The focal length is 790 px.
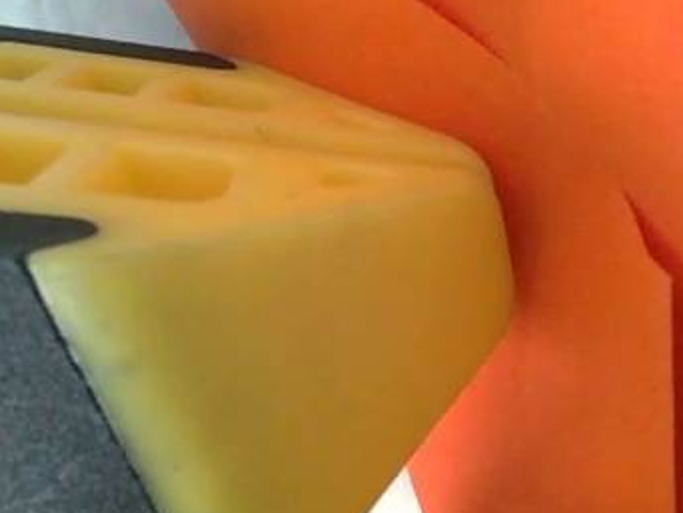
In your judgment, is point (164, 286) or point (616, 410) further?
point (616, 410)

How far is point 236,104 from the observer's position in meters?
0.077

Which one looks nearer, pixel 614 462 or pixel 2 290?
pixel 2 290

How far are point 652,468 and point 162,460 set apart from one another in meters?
0.044

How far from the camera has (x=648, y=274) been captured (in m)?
0.063

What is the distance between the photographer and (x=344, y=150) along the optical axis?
0.068 meters

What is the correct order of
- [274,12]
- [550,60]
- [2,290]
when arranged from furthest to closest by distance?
[274,12] > [550,60] > [2,290]

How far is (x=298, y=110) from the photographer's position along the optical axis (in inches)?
2.95

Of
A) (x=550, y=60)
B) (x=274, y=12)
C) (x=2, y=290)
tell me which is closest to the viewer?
(x=2, y=290)

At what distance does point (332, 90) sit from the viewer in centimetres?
8.4

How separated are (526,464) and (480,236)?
0.028m

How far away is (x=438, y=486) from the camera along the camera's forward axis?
9.4 centimetres

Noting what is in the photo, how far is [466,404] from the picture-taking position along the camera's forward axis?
0.284ft

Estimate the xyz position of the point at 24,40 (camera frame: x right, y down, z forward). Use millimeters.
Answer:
(-32, -22, 84)

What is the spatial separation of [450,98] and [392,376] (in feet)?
0.091

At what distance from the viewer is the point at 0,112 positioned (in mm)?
68

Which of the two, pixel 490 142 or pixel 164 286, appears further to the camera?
pixel 490 142

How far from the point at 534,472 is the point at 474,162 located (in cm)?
3.4

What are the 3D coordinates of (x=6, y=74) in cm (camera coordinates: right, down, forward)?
(-3.1, -1.7, 7.6)

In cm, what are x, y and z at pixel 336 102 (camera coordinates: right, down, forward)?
(0.0, -1.5, 7.9)

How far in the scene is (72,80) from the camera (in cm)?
7.5
